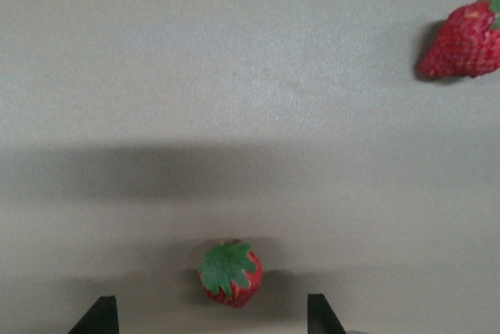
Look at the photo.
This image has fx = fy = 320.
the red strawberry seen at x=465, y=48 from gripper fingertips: 160 millimetres
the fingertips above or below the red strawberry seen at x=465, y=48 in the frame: below
